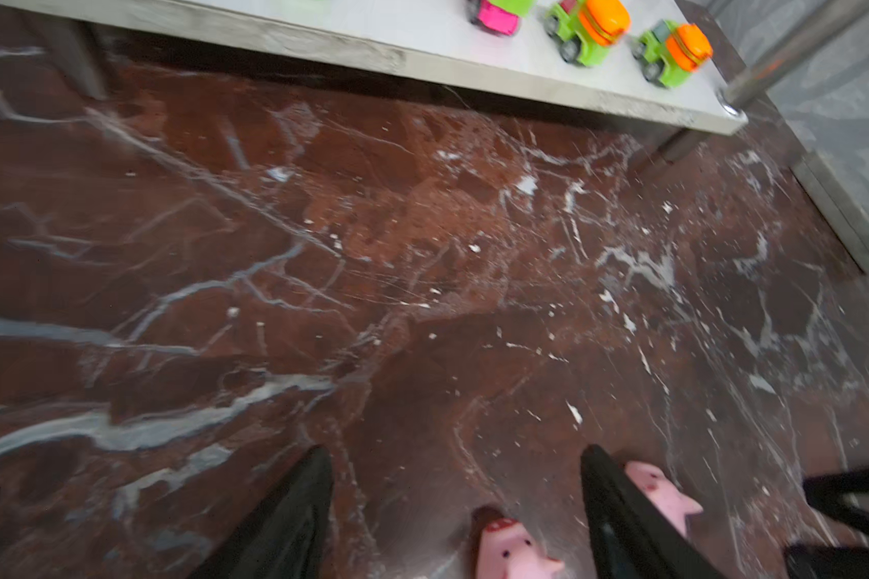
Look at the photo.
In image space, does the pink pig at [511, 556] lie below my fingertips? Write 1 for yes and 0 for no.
1
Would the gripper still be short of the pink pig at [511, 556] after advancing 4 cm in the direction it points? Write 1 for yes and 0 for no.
0
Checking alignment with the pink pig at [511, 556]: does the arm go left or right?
right
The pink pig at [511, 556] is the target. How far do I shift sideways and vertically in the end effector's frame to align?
right by 2.2 cm; down by 7.8 cm
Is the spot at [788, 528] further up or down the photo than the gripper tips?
down
